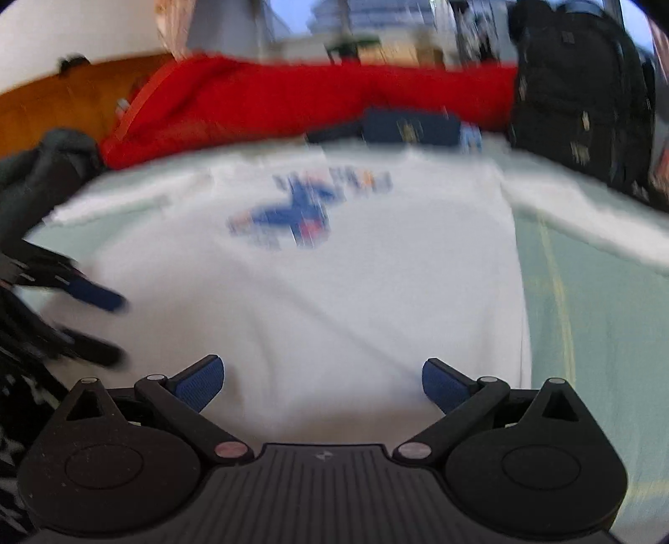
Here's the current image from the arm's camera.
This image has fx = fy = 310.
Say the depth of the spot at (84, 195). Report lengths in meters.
0.671 meters

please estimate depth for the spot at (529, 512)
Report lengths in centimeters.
3.3 centimeters

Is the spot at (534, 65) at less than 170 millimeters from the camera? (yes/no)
No

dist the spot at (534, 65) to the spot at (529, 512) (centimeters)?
78.1 centimeters

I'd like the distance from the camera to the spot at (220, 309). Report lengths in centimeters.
20.0 centimeters

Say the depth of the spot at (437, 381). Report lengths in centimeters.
11.2 centimeters

